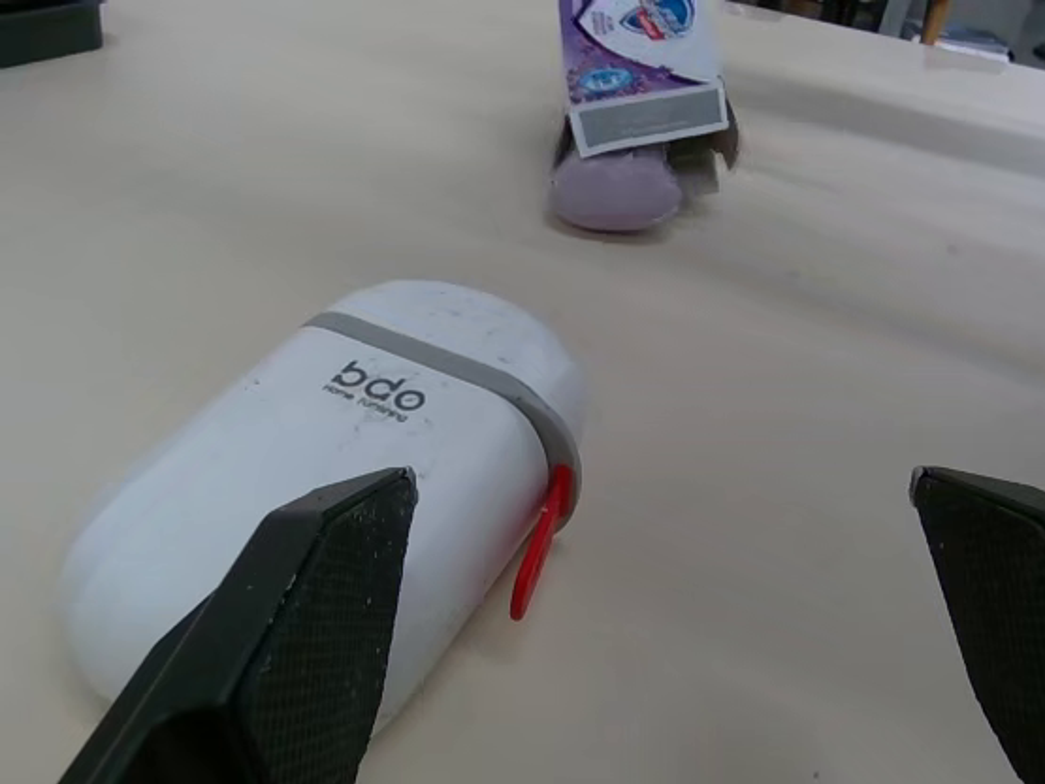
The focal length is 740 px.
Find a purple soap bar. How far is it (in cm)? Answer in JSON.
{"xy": [584, 198], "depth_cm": 26.7}
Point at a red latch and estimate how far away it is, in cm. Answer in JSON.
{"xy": [562, 475], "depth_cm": 14.4}
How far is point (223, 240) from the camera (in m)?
0.249
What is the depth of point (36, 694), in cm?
12.7
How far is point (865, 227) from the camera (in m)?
0.317
